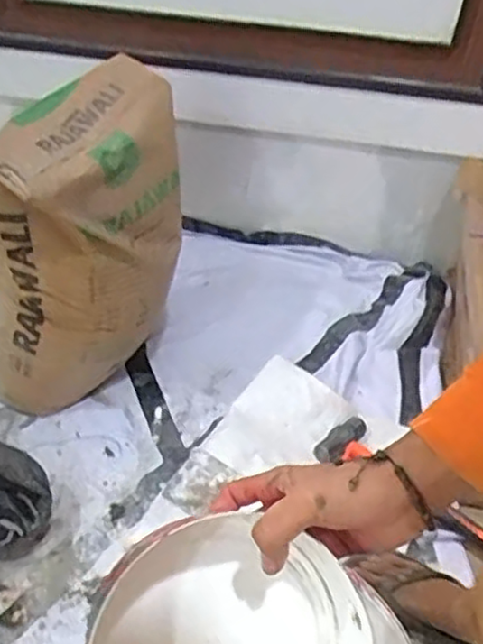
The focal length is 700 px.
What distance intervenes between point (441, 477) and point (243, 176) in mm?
1134

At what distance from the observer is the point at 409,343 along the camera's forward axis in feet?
4.456

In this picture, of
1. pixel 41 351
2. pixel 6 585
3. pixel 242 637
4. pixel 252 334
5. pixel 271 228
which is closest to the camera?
pixel 242 637

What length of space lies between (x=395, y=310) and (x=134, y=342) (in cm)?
54.9

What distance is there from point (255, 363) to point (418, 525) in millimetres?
918

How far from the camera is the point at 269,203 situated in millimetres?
1556

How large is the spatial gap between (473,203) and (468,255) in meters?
0.114

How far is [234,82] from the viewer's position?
125.5 centimetres

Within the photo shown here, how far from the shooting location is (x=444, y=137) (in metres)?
1.327

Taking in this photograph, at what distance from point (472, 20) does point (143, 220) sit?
0.668 metres

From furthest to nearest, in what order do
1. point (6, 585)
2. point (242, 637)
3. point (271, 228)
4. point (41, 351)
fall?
point (271, 228) > point (41, 351) > point (6, 585) > point (242, 637)

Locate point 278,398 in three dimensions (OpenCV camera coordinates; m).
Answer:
(0.066, 0.138, 1.249)

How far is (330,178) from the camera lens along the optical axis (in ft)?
4.840

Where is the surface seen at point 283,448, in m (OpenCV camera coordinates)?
(0.072, 0.218, 1.184)

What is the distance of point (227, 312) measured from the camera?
1.436 m

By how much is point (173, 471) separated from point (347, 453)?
0.288m

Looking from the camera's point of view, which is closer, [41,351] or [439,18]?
[41,351]

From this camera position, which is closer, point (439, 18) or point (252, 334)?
point (439, 18)

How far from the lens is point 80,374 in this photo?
115.7 cm

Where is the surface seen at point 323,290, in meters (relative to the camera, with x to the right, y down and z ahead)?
(0.171, -0.062, 1.493)

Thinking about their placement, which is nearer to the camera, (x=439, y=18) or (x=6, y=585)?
(x=6, y=585)

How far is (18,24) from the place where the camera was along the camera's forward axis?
1.253m

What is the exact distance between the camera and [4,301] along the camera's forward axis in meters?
1.098
